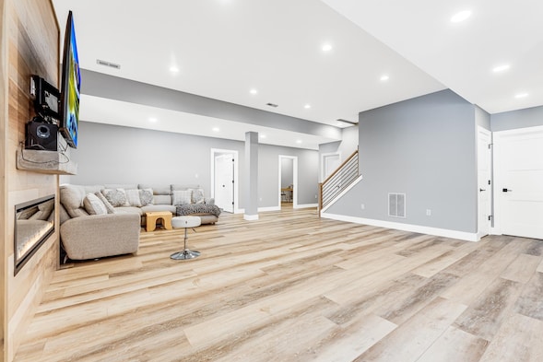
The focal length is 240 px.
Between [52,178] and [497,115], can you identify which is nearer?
[52,178]

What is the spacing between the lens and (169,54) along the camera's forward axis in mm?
3471

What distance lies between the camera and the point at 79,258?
10.0 ft

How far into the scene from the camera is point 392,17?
2.13 metres

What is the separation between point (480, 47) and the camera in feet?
8.34

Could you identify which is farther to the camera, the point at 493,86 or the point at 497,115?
the point at 497,115

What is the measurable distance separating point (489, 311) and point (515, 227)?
3.98 m

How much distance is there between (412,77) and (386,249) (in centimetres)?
290

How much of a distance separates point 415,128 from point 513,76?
1.82 metres

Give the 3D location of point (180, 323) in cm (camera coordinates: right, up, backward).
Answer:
(-65, -103, -175)

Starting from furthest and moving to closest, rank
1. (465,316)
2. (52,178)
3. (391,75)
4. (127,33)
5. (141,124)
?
(141,124) → (391,75) → (127,33) → (52,178) → (465,316)

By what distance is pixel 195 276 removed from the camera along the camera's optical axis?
262 centimetres

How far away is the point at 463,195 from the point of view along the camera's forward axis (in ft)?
14.0

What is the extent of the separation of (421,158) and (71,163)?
18.3ft

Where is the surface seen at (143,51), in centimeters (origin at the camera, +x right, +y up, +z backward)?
(-177, 180, -338)

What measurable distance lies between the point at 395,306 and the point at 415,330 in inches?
12.8

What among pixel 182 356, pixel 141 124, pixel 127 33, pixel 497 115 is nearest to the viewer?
pixel 182 356

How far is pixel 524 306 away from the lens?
6.51ft

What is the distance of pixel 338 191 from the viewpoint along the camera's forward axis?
24.3 feet

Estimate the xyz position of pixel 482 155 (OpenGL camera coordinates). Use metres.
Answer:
(4.02, 0.49, -4.45)

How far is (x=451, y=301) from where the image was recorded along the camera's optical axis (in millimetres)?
2059

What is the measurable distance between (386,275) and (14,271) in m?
3.03
